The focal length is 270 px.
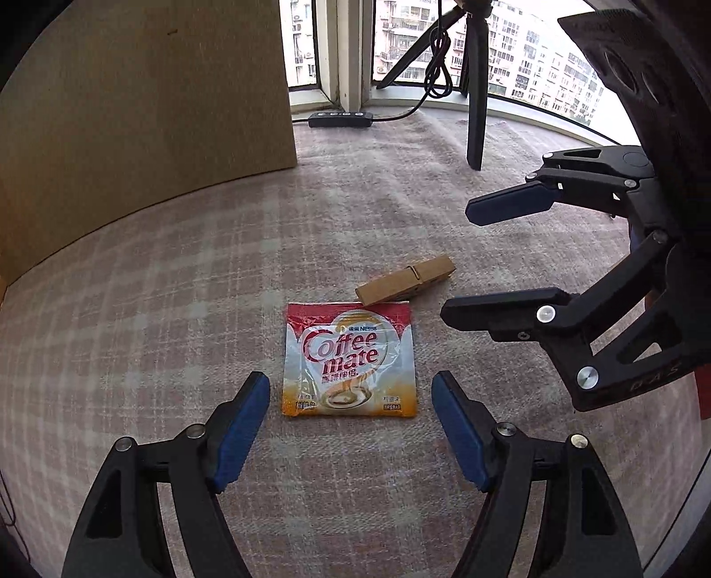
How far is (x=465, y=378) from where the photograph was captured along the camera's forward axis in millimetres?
126

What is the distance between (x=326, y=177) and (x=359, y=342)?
14.1 cm

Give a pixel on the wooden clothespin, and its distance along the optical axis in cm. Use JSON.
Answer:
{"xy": [405, 280], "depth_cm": 14.0}

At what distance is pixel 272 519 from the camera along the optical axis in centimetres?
9.2

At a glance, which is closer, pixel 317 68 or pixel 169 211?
pixel 169 211

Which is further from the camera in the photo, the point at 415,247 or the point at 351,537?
the point at 415,247

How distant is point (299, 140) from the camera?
0.237 meters

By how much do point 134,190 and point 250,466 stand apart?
0.817 feet

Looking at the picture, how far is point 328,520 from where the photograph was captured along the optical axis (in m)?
0.093

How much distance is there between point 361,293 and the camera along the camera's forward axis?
0.137 meters

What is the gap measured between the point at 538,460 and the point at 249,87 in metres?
0.264

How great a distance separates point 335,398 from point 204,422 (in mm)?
70

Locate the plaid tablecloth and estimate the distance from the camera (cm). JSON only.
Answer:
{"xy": [178, 311], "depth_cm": 14.4}

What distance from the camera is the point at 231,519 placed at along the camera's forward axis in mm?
90

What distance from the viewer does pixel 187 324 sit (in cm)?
14.0

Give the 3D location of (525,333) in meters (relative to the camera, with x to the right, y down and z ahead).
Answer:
(0.062, 0.011, 0.083)

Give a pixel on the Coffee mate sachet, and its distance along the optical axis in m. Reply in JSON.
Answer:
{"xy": [350, 360], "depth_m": 0.128}

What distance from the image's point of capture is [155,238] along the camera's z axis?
0.176 metres

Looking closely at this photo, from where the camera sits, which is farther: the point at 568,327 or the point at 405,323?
the point at 405,323

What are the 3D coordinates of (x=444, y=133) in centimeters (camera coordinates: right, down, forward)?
(10.0, -18.2, 24.1)
